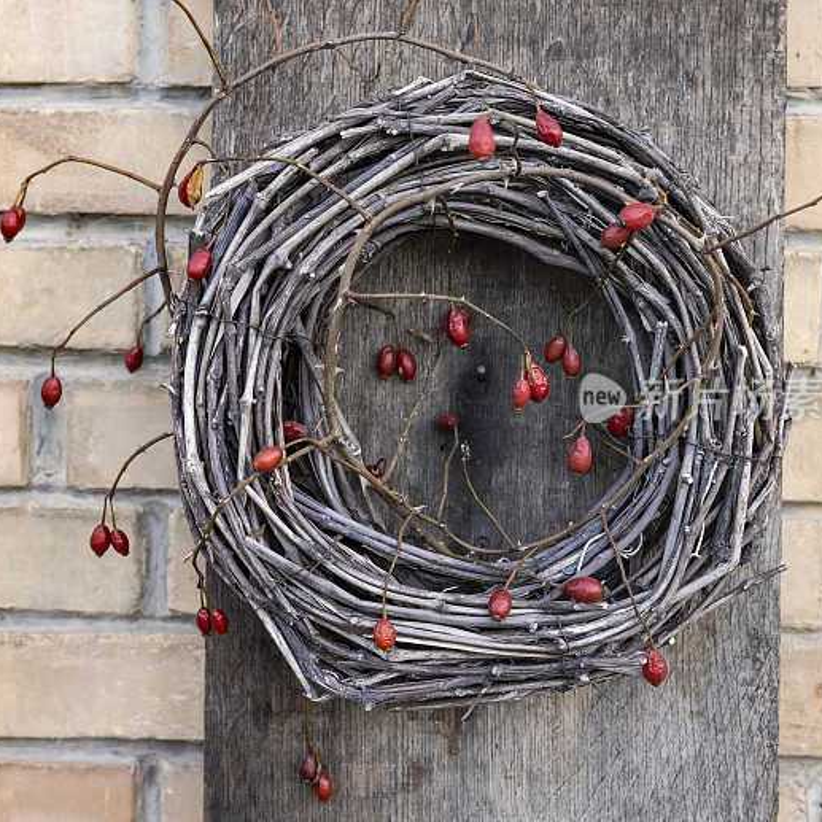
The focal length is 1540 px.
The twig wreath at (306, 452) is roughly 0.327 meters across.
The camera depth at the twig wreath at (306, 452) is 0.801 meters.
